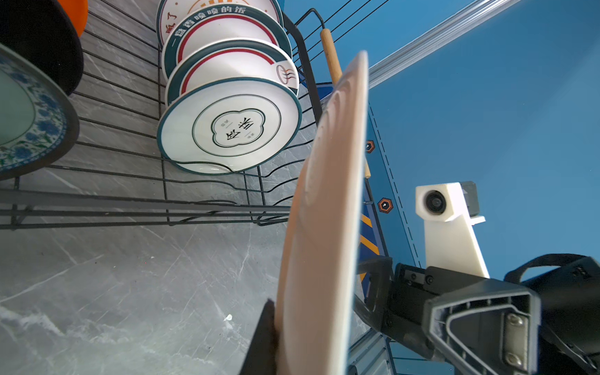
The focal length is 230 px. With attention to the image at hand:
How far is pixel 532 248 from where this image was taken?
55.0 centimetres

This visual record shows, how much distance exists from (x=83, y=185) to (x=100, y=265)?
0.249ft

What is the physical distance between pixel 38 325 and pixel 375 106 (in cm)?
87.1

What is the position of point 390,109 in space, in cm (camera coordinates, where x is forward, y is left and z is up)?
(78.2, -29.6, 24.3)

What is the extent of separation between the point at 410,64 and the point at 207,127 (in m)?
0.737

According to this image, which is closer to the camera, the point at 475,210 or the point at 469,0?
the point at 475,210

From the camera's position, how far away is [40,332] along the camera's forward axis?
17.5 cm

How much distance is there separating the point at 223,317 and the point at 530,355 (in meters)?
0.294

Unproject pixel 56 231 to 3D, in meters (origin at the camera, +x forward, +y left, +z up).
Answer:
(0.197, 0.220, -0.037)

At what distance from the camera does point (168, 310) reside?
25.4cm

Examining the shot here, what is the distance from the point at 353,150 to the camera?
6.3cm

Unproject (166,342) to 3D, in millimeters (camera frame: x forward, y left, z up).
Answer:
(244, 144, -155)

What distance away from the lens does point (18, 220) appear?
0.179 meters

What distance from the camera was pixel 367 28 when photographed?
0.664 meters

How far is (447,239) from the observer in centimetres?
21.5

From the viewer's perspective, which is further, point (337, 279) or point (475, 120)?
point (475, 120)

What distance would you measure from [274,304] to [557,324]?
0.243 meters

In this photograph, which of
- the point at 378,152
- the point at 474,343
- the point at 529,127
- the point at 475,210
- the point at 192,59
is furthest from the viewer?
the point at 378,152

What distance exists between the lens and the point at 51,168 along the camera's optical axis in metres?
0.205

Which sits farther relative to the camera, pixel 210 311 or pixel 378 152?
pixel 378 152

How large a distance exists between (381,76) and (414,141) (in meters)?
0.243

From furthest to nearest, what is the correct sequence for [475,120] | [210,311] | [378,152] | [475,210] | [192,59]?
1. [378,152]
2. [475,120]
3. [210,311]
4. [192,59]
5. [475,210]

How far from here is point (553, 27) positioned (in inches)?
22.98
